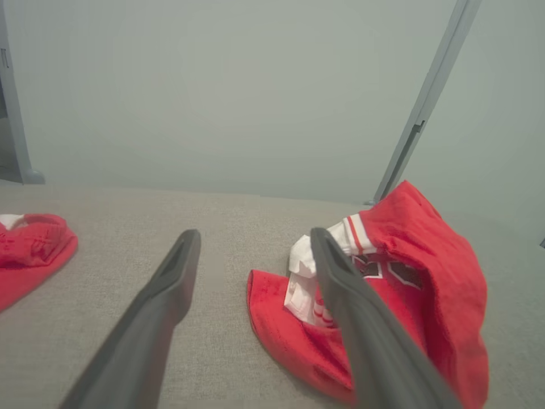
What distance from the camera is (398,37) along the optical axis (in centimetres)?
67.5

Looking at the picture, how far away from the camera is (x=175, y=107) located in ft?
2.041

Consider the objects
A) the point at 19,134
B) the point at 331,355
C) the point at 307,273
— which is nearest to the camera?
the point at 331,355

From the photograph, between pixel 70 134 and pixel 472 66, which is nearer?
pixel 70 134

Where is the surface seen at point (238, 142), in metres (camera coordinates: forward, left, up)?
(0.702, 0.088, 0.155)

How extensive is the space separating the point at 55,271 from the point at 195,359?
153 mm

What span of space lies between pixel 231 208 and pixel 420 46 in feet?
2.158

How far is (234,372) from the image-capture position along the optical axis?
204 mm

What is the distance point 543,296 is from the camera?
1.291 ft

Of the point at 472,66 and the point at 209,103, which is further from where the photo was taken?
the point at 472,66

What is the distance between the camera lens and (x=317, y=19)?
1.985 feet

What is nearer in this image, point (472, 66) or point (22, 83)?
point (22, 83)

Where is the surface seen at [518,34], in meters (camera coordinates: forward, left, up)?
(0.753, -0.673, 0.465)

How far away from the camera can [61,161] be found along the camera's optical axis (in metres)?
0.621

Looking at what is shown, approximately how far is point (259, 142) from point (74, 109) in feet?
1.380

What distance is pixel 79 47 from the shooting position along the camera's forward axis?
1.694 feet

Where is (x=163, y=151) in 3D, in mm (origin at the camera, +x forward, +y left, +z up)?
(667, 265, 129)

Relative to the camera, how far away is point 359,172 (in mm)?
842

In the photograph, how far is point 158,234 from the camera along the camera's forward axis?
0.318 metres

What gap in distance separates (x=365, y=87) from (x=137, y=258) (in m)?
0.674

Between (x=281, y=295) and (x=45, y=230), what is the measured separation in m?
0.217

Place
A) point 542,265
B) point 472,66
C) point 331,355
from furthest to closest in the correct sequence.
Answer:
point 472,66 > point 542,265 > point 331,355

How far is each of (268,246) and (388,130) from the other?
2.041 feet
